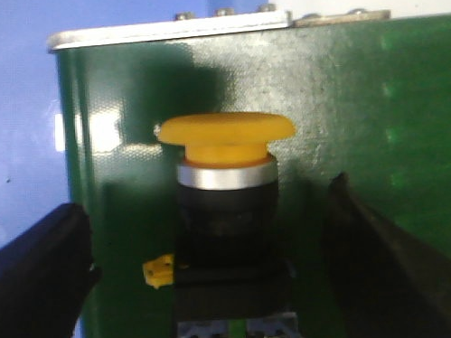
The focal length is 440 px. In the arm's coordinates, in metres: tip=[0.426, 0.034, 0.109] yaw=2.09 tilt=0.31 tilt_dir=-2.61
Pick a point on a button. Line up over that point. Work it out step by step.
Button: pixel (228, 202)
Going straight down, the gripper lands at: (204, 256)
Gap right in the image: about 0.004 m
Gap up in the image: about 0.016 m
Image right, in the arm's axes = (cos(yaw), sin(yaw)) = (cos(2.09), sin(2.09)) = (-0.496, 0.868)
Image up, in the arm's axes = (-sin(yaw), cos(yaw)) = (-0.868, -0.496)
Move = gap right * image right + gap up * image up = 0.004 * (-0.496, 0.868) + 0.016 * (-0.868, -0.496) = (-0.016, -0.004) m
Goal = tip + move = (0.426, 0.034) + (-0.016, -0.004) = (0.410, 0.030) m
Length of the move = sqrt((-0.016)^2 + (-0.004)^2) = 0.016 m
Lined up before moving (within 0.02 m)? 0.016 < 0.02, so yes
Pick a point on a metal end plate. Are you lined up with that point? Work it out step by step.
Metal end plate: pixel (170, 29)
Going straight down, the gripper lands at: (204, 256)
Gap right in the image: about -0.012 m
Gap up in the image: about 0.061 m
Image right, in the arm's axes = (cos(yaw), sin(yaw)) = (cos(2.09), sin(2.09)) = (-0.496, 0.868)
Image up, in the arm's axes = (-sin(yaw), cos(yaw)) = (-0.868, -0.496)
Move = gap right * image right + gap up * image up = -0.012 * (-0.496, 0.868) + 0.061 * (-0.868, -0.496) = (-0.047, -0.041) m
Goal = tip + move = (0.426, 0.034) + (-0.047, -0.041) = (0.379, -0.007) m
Length of the move = sqrt((-0.047)^2 + (-0.041)^2) = 0.062 m
Lined up (within 0.02 m)? 0.062 >= 0.02, so no
